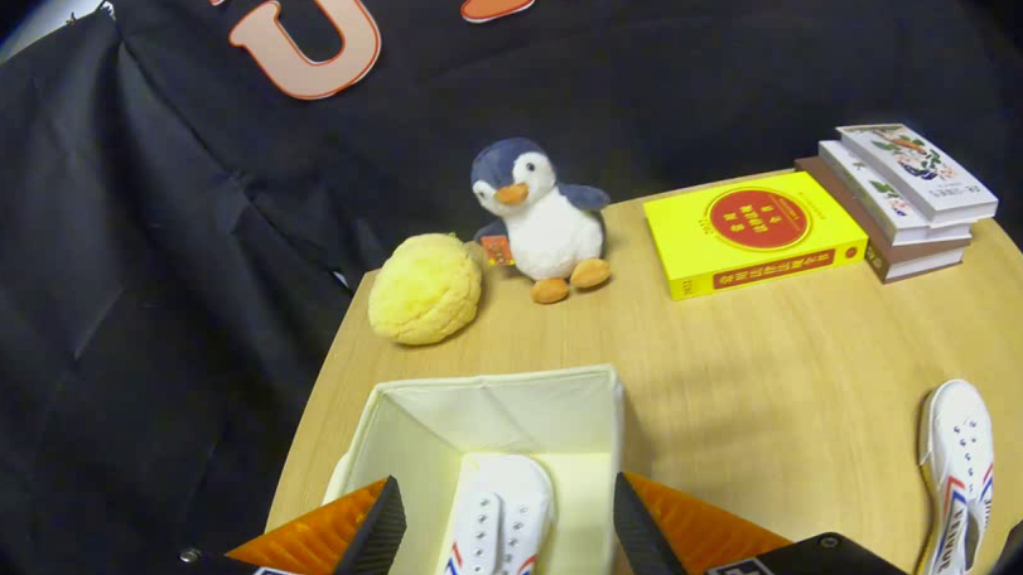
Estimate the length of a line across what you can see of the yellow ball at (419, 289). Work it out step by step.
Actual size ~ 14.2 cm
Edge pixels: (372, 289), (481, 289)
Size in the image = 481 - 372 = 109 px
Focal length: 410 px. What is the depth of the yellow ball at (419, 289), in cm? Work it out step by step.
Distance = focal length * actual size / size in the image = 410 * 14.2 / 109 = 53.4 cm
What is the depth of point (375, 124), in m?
0.689
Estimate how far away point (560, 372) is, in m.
0.249
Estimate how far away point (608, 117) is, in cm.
60.7
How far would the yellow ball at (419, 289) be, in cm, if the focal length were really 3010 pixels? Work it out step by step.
Distance = focal length * actual size / size in the image = 3010 * 14.2 / 109 = 392.1 cm
